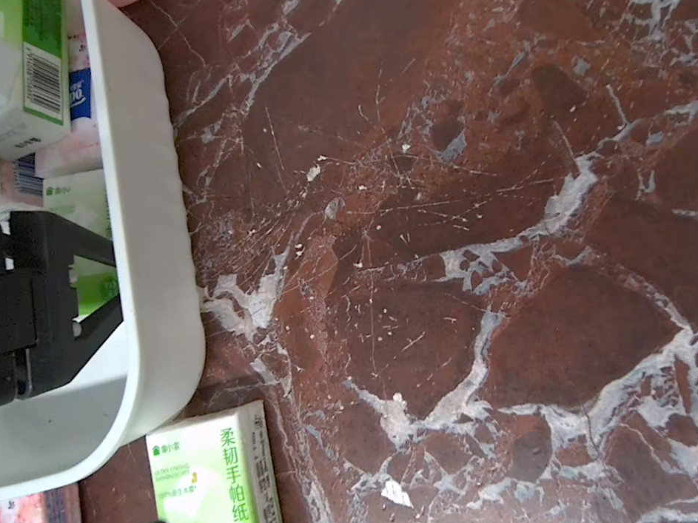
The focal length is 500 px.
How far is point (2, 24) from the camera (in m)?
0.25
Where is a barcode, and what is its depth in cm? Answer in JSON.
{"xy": [42, 67], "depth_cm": 25.2}
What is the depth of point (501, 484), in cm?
23.6
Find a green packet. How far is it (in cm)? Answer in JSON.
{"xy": [209, 456], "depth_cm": 23.9}
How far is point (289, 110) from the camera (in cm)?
27.7
